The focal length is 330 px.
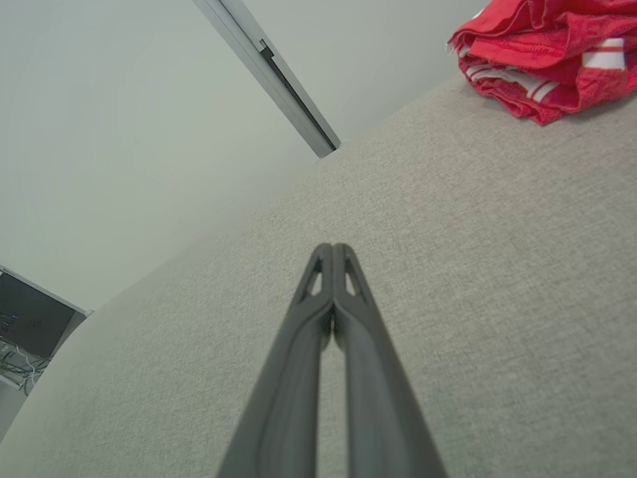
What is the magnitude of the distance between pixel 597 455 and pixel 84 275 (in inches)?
48.75

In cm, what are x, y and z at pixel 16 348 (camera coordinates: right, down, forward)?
(-150.7, 54.5, 164.3)

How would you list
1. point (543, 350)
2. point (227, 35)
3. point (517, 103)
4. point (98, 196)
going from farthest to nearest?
point (98, 196) > point (227, 35) > point (517, 103) > point (543, 350)

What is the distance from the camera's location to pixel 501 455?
5.17 inches

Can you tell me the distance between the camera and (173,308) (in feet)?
1.294

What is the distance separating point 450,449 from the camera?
144 millimetres

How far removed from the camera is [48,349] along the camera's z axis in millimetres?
1801

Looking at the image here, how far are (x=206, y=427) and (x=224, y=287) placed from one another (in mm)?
141

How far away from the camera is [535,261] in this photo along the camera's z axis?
17.0 centimetres

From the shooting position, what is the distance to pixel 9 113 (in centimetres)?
70.7

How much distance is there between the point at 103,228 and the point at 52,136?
0.262 metres

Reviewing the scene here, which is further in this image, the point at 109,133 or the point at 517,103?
the point at 109,133

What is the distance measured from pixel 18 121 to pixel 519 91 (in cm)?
95.7

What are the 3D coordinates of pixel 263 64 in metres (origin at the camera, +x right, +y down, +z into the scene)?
(-0.107, -0.343, 0.636)

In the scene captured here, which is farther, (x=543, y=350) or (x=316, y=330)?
(x=543, y=350)

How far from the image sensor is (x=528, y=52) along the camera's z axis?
0.215 meters

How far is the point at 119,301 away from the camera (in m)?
0.587

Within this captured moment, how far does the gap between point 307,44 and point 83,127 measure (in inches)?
20.63

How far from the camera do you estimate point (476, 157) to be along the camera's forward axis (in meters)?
0.247

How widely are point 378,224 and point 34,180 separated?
943 mm

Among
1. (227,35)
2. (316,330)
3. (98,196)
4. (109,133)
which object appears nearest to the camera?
(316,330)

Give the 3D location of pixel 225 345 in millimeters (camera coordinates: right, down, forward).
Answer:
(-79, 91, 283)

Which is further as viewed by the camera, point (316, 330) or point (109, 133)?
point (109, 133)
